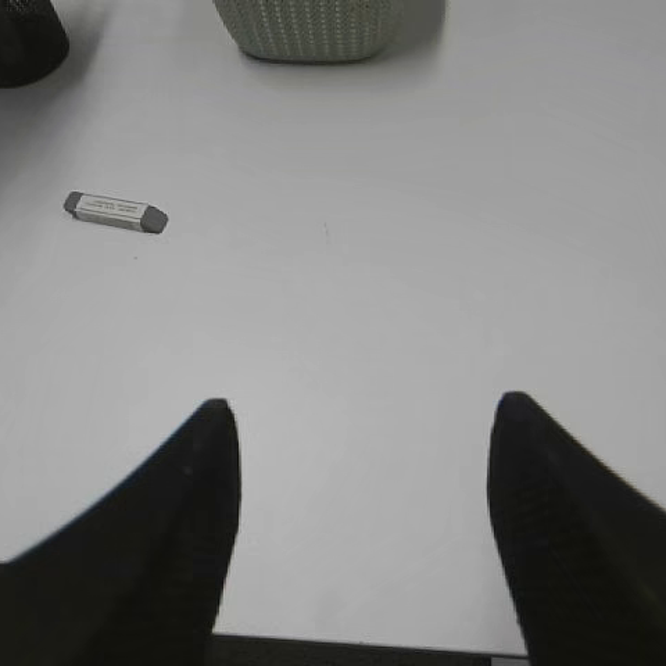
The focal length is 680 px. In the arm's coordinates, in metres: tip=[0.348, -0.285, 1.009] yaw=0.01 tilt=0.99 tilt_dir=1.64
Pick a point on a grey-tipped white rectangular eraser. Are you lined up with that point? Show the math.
Grey-tipped white rectangular eraser: pixel (135, 215)
Going straight down, the gripper lands at: (398, 629)
Gap right in the image ≈ -0.160 m
Gap up in the image ≈ 0.243 m
Image right, in the arm's axes = (cos(yaw), sin(yaw)) = (cos(0.01), sin(0.01)) = (1.000, 0.010)
Image up, in the arm's axes = (-sin(yaw), cos(yaw)) = (-0.010, 1.000)
Move = gap right × image right + gap up × image up = -0.160 × (1.000, 0.010) + 0.243 × (-0.010, 1.000) = (-0.162, 0.241) m
Target = tip + move = (0.348, -0.285) + (-0.162, 0.241) = (0.186, -0.044) m
Length of the move = √((-0.162)² + 0.241²) = 0.290 m
Lined up (within 0.02 m)? 0.290 ≥ 0.02, so no
